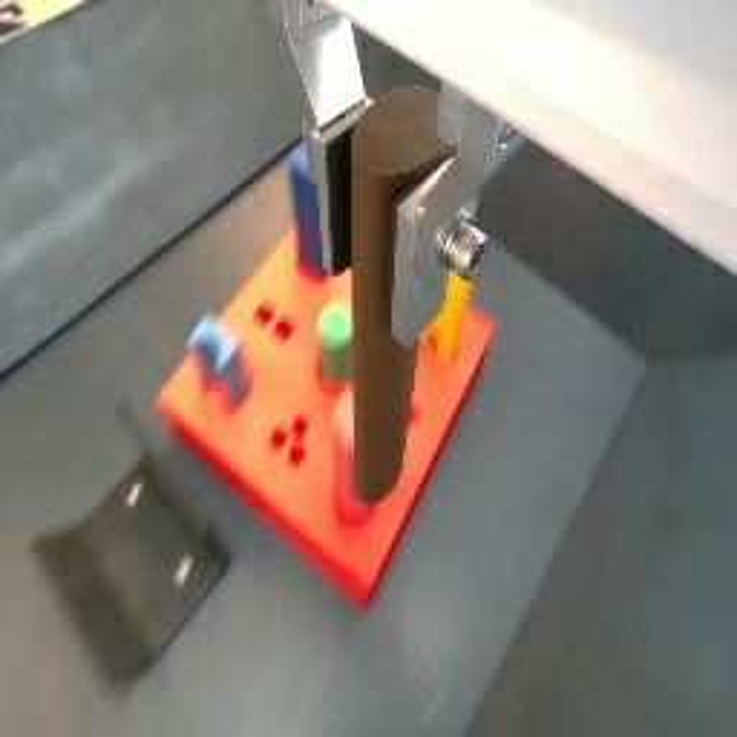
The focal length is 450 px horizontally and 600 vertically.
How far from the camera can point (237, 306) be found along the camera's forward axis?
1.479 ft

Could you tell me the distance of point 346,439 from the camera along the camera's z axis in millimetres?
280

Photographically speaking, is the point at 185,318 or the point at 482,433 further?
the point at 185,318

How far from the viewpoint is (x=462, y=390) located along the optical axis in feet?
1.357

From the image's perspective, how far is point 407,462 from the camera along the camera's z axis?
1.252 ft

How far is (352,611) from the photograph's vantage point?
37.9 cm

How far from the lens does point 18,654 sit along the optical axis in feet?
1.184

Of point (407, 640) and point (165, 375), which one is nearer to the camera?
point (407, 640)

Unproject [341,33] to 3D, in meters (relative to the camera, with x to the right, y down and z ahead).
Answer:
(-0.005, -0.069, 0.123)

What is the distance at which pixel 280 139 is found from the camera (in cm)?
61.7

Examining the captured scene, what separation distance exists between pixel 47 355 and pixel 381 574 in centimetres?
39.7

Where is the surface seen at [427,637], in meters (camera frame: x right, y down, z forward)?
(0.056, 0.168, 0.371)

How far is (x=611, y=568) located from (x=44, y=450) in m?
0.519

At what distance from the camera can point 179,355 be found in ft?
1.589

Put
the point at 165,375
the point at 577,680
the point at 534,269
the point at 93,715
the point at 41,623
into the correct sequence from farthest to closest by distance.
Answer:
the point at 534,269 → the point at 165,375 → the point at 41,623 → the point at 93,715 → the point at 577,680

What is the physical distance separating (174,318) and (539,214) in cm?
42.5

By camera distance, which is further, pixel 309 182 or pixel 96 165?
pixel 96 165

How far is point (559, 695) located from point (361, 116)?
0.327m

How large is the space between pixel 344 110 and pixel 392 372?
2.74 inches

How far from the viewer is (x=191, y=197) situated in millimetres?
557

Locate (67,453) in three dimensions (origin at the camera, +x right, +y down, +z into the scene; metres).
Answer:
(-0.285, 0.062, 0.435)

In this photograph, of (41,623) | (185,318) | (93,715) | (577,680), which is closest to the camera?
(577,680)

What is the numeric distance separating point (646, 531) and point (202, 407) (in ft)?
1.247
